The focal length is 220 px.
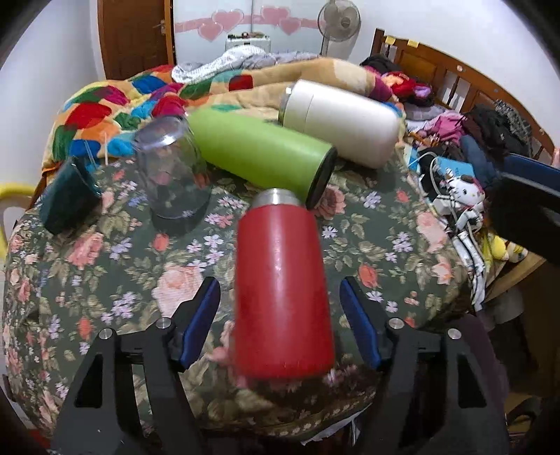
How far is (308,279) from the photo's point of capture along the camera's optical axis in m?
0.113

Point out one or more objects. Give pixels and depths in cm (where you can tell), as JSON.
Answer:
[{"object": "white cup", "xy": [343, 123], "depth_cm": 21.3}, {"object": "flowered tablecloth", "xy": [105, 266], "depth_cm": 16.2}, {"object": "green cup", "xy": [263, 154], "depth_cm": 18.5}, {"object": "clear cup", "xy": [172, 172]}, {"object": "dark teal cup", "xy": [68, 196]}, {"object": "red cup", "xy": [284, 291], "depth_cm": 10.7}]

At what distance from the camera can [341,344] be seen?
0.146 meters

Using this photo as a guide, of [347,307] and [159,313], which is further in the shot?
[159,313]

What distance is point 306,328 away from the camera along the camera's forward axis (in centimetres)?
9.8

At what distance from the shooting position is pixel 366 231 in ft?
0.682

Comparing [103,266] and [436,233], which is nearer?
[103,266]

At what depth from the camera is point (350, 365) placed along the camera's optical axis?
137 mm

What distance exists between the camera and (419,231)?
213 mm

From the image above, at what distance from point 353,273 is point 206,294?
0.132 meters

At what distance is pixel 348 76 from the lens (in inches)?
21.21

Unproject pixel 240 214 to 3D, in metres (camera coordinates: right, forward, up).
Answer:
(-0.040, 0.209, 0.011)

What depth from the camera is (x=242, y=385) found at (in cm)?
12.4

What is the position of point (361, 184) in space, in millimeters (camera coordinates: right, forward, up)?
(98, 246, 50)

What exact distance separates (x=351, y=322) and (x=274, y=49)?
2276mm

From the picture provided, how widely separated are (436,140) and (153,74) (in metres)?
1.298

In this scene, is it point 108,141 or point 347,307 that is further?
point 108,141

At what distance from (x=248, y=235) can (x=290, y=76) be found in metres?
0.655
